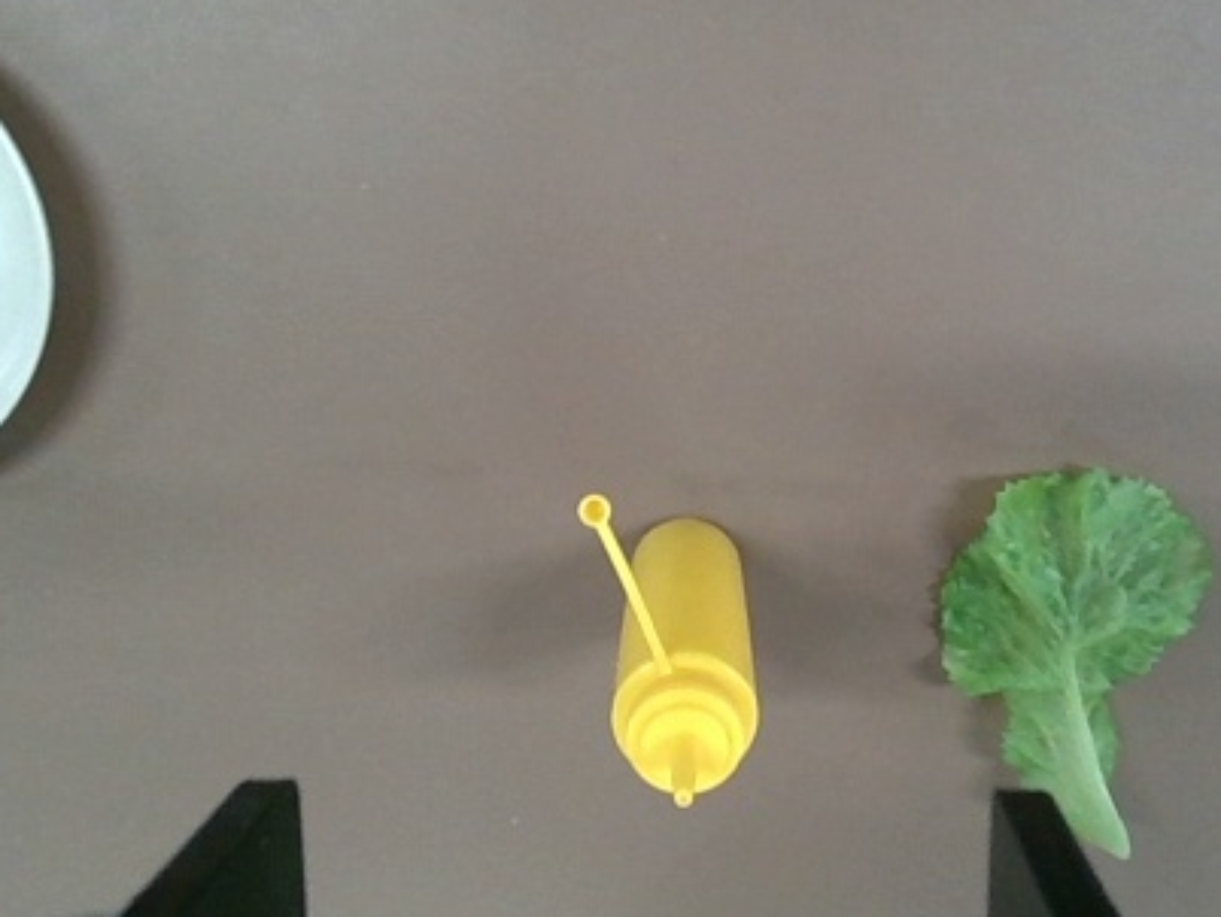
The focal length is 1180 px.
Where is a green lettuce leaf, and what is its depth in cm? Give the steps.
Location: (1085, 572)
Opposite edges: (1019, 771), (1107, 475)
Apparent span = √((1107 − 1019)² + (771 − 475)²) = 309 px
Real span ≈ 13.8 cm
Distance = focal length × real span ÷ apparent span = 1180 × 13.8 ÷ 309 = 52.7 cm
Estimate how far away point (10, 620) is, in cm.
50.7
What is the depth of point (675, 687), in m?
0.37
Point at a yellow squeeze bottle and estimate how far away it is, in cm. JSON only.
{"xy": [687, 699], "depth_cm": 36.7}
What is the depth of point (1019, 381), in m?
0.50
